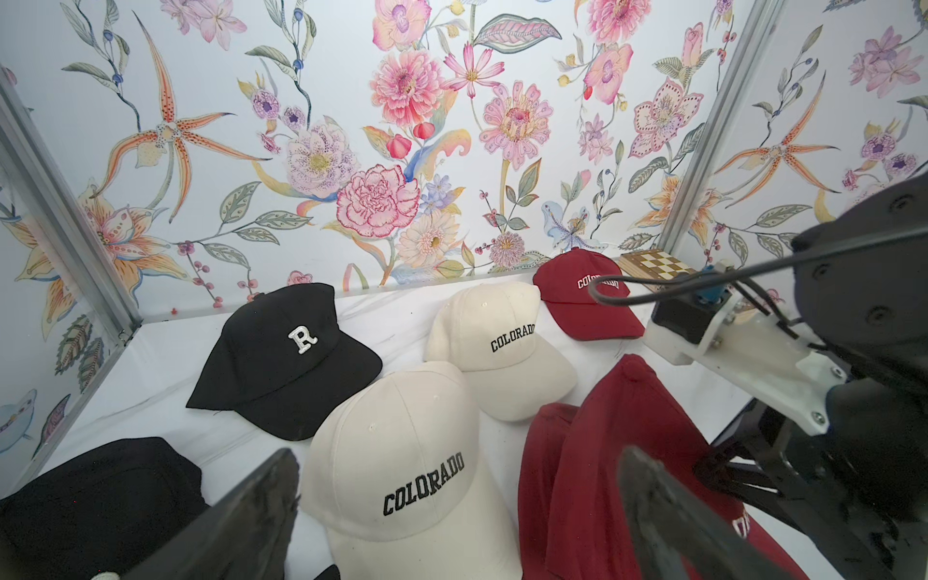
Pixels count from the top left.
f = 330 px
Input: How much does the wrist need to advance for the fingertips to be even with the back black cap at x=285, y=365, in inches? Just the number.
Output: 10.8
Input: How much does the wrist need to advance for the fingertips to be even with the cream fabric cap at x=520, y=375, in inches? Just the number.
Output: 11.7
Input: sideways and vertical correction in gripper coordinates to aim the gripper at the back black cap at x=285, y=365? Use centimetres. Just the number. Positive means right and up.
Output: -22.9, -19.7
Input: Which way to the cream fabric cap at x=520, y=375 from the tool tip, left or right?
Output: right
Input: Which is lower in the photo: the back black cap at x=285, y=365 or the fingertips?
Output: the fingertips
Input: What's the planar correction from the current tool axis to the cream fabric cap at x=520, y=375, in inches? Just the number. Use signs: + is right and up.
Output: 3.4, -9.2
